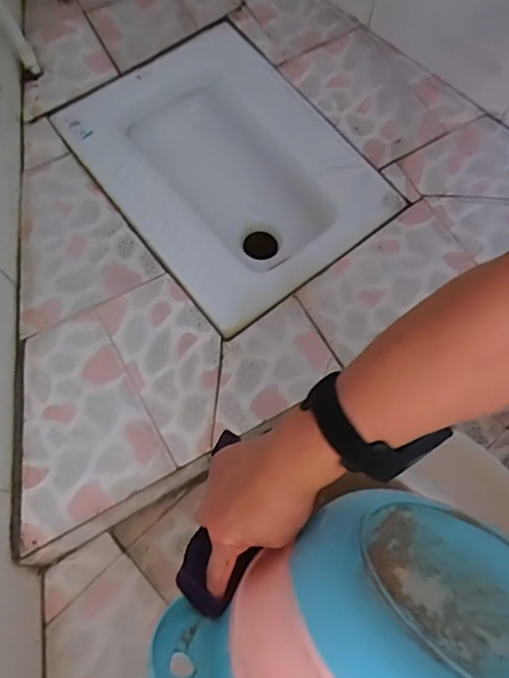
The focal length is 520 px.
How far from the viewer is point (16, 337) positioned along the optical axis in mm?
811

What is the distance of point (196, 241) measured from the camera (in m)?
0.88

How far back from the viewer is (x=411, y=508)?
17.48 inches

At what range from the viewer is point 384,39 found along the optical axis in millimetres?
1001

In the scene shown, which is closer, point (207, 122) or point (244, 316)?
point (244, 316)

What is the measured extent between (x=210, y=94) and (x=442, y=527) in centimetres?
87.8

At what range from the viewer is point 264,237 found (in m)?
1.04

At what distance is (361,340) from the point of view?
831mm

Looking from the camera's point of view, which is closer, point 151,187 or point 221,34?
point 151,187

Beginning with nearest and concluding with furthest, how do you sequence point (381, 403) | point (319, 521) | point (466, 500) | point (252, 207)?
point (381, 403) < point (319, 521) < point (466, 500) < point (252, 207)

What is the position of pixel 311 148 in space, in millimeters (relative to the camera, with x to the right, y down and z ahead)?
(105, -356, 975)

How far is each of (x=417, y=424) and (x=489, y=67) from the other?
0.86m

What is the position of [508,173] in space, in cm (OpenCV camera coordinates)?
(46.8, -30.5, 96.6)

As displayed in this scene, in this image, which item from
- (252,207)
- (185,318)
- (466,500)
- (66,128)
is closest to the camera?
(466,500)

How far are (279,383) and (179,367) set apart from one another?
0.516ft

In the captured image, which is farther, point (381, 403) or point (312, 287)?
point (312, 287)

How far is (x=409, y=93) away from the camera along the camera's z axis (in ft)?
3.25

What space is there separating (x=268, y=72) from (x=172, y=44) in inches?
7.50

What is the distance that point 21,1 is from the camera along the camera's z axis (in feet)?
3.28

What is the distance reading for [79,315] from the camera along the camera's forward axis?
83.6cm

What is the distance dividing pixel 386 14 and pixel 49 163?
0.65m

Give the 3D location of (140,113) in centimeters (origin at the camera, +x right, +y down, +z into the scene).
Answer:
(-22.1, -43.5, 101.0)

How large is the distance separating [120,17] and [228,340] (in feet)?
2.28
